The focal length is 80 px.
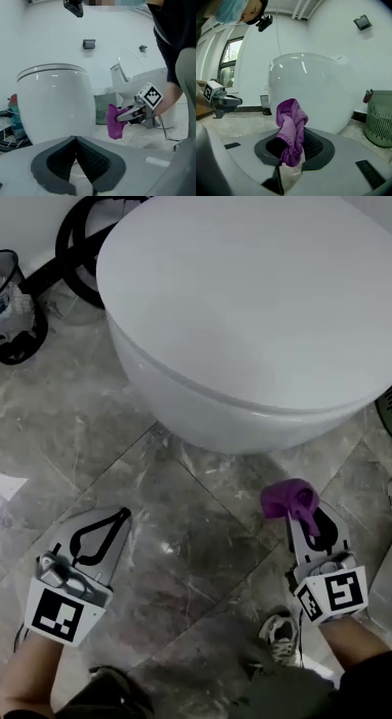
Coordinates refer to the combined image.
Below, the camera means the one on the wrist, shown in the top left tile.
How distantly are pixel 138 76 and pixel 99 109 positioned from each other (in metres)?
0.463

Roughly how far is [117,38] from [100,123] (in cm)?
138.9

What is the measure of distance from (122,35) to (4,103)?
6.762 feet

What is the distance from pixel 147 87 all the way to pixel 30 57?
134.0 cm

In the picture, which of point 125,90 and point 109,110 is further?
point 125,90

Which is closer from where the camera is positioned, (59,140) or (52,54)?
(59,140)

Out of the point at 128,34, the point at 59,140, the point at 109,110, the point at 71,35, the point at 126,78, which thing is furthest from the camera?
the point at 128,34

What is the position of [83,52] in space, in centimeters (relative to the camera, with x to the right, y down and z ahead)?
(-18.0, -65.9, 102.6)

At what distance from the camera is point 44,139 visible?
18.7cm

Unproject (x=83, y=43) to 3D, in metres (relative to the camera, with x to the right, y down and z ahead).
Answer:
(-0.179, -0.801, 1.005)

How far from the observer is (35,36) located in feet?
2.524

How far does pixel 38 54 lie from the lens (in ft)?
2.660

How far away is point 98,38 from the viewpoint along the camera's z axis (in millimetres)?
1100

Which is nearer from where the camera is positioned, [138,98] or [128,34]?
[138,98]

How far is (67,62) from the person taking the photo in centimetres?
95.7

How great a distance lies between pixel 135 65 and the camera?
1.140 meters

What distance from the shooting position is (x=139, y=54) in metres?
1.368

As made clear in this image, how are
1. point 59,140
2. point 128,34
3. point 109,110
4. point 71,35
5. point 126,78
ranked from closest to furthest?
point 59,140 → point 109,110 → point 126,78 → point 71,35 → point 128,34

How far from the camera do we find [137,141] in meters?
0.466

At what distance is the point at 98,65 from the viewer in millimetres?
1096

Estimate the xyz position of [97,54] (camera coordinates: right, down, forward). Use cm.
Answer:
(1.6, -63.3, 109.4)

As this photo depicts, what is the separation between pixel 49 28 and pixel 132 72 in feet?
4.721

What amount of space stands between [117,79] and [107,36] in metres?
0.862
